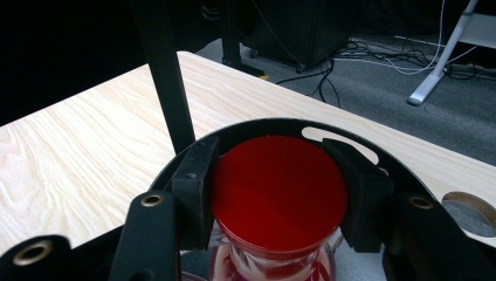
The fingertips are 14.6cm off the table.
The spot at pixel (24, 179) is 0.0cm above the table.
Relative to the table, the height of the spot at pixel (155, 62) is 14.1cm.
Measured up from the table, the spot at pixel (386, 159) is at 3.4cm.
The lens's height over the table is 22.7cm.
